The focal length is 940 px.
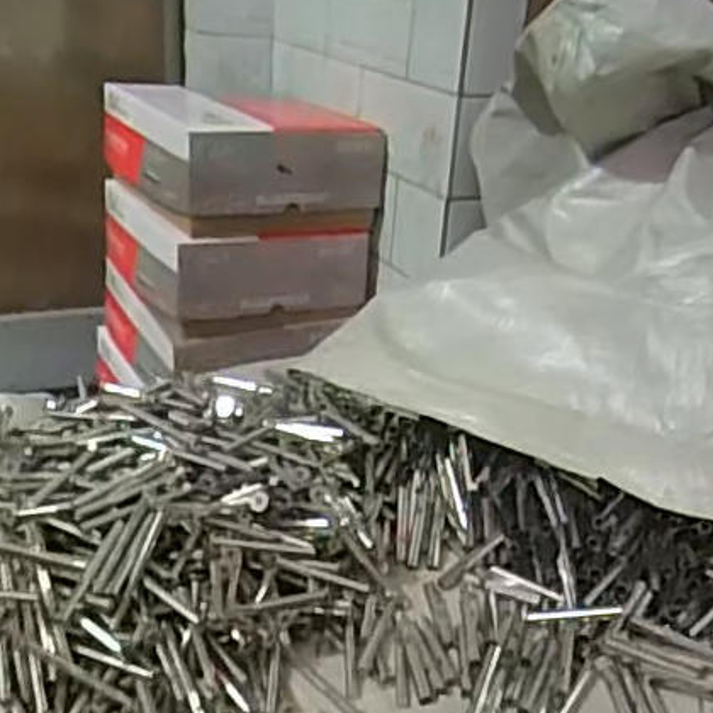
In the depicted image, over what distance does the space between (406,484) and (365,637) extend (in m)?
0.163

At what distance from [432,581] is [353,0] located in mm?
956

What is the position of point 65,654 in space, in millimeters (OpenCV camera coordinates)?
(-169, 173, 549)

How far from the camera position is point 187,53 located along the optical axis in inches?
64.47

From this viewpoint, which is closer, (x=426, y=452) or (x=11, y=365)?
(x=426, y=452)

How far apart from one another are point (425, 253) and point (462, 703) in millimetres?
791

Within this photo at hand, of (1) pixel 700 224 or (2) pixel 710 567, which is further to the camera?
(1) pixel 700 224

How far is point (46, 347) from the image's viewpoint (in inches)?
65.57

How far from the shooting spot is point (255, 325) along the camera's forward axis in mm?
1336

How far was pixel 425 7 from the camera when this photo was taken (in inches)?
47.72

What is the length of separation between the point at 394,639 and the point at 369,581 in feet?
0.177

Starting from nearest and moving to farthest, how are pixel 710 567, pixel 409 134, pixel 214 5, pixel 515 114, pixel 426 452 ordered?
pixel 710 567 → pixel 426 452 → pixel 515 114 → pixel 409 134 → pixel 214 5

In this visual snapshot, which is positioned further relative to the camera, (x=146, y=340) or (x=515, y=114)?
(x=146, y=340)

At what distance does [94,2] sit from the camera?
62.19 inches

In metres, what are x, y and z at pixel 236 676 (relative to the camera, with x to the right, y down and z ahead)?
(-0.075, 0.200, 0.585)

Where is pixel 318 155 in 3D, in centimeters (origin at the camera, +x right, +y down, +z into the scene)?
(-5.0, -26.6, 126.7)

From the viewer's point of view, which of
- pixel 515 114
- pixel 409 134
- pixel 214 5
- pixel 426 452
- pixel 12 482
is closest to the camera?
pixel 12 482

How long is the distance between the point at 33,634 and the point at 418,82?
0.908 metres

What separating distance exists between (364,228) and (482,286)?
0.516 metres

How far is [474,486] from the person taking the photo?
76.8cm

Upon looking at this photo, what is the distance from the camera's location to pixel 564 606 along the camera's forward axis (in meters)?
0.643

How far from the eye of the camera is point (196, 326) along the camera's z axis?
1.294m

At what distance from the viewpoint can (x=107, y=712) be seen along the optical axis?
1.813 feet
